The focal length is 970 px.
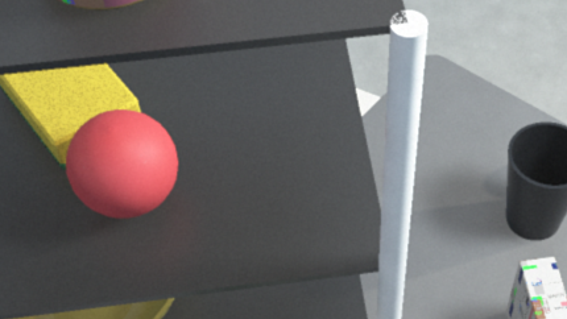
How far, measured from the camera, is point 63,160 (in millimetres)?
640

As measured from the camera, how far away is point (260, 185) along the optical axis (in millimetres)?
634

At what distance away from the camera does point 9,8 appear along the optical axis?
44.9cm

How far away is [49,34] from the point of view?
43.8 centimetres

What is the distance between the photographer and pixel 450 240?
844 mm

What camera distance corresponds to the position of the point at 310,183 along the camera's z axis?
632 millimetres
